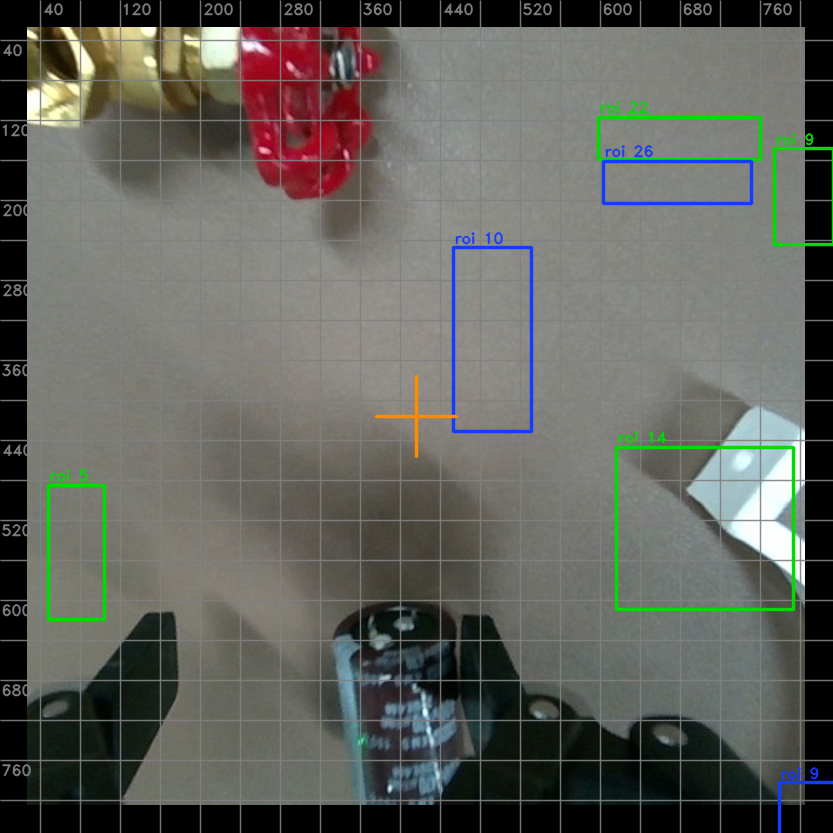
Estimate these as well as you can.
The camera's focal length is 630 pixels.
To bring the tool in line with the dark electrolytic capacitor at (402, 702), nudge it right.
